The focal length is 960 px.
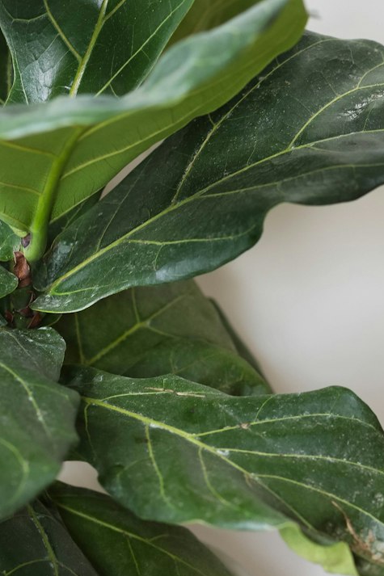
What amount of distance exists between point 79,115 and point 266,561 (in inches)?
31.2

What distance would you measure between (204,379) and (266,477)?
23 cm

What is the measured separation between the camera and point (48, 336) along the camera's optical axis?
673 millimetres

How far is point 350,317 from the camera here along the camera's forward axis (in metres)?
1.06

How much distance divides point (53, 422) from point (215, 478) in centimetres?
10

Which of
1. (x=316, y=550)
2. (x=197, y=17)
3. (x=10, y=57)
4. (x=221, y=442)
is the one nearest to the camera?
(x=316, y=550)

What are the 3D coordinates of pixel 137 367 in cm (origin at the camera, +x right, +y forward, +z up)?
(-5, 83, -7)

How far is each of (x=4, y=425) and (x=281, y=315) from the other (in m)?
0.59

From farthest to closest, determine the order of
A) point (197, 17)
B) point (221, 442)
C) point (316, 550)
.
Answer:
point (197, 17) > point (221, 442) > point (316, 550)

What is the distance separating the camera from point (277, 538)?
1.09 metres

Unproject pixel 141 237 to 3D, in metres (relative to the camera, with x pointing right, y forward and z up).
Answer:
(-0.03, 0.66, 0.03)

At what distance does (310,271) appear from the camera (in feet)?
3.45

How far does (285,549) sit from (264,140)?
583 mm

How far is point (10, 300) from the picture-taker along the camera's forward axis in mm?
746

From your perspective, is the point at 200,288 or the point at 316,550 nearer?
the point at 316,550

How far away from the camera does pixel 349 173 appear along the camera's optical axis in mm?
604

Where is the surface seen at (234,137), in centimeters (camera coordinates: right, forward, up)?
(3, 69, 11)

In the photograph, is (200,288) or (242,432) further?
(200,288)

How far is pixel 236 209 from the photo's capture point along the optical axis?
611 millimetres

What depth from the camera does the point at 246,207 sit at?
0.61 meters

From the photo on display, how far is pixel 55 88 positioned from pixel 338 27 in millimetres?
420

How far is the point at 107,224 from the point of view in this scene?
2.28 ft
